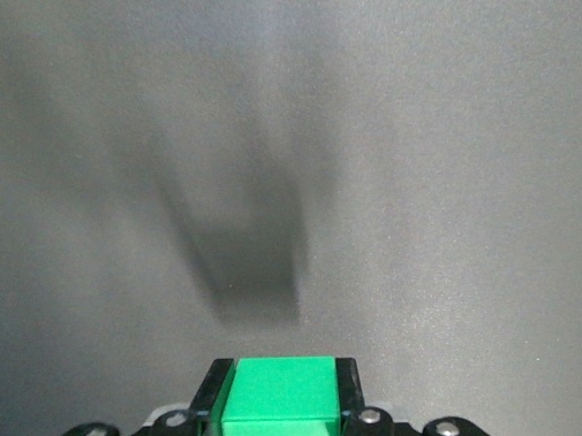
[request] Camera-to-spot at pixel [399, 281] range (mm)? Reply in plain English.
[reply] The camera is 197 millimeters from the spot at pixel [399, 281].
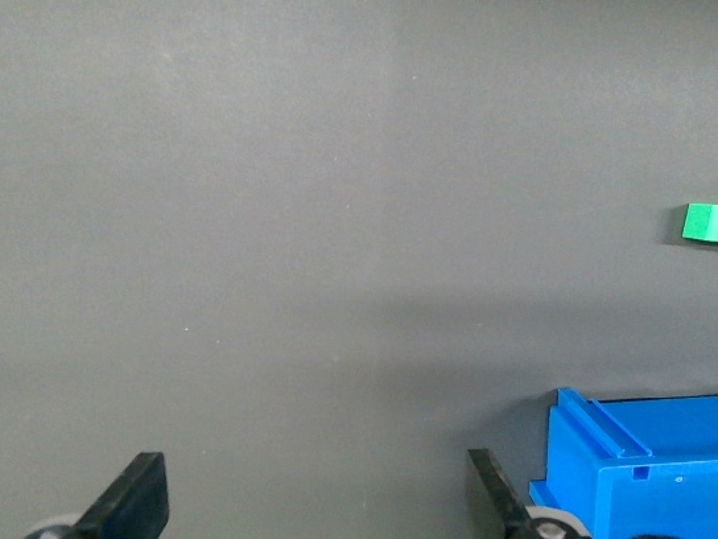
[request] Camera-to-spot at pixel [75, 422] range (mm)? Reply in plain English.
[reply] The camera is 548 millimeters from the spot at pixel [75, 422].
